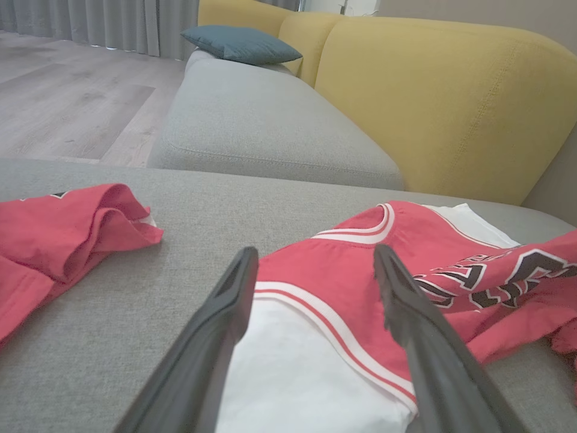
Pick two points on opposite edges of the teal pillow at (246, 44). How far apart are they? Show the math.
Physical span ≈ 65.5 cm
Edge pixels: (181, 33), (301, 55)
Span in pixels = √((301 - 181)² + (55 - 33)²) = 122 px
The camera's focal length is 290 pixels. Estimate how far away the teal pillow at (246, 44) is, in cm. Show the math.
Distance = focal length · physical span / span in pixels = 290 · 65.5 / 122 = 155.7 cm
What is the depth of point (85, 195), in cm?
20.1
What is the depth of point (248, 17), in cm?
231.8
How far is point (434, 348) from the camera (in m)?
0.07
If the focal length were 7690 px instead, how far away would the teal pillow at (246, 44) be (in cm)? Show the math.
Distance = focal length · physical span / span in pixels = 7690 · 65.5 / 122 = 4128.6 cm
